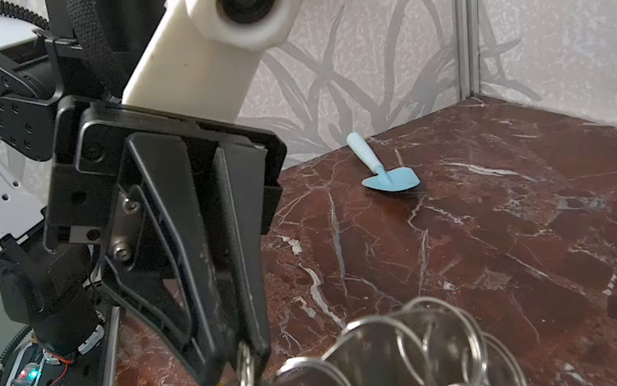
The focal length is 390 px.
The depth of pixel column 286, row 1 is 12.8 cm.
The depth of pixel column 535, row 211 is 49.6 cm.
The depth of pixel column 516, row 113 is 72.1 cm.
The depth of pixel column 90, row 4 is 17.5 cm.
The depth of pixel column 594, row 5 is 62.7 cm.
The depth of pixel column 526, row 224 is 48.1 cm.
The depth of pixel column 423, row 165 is 63.8 cm.
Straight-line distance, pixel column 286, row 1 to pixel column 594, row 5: 67.2 cm.
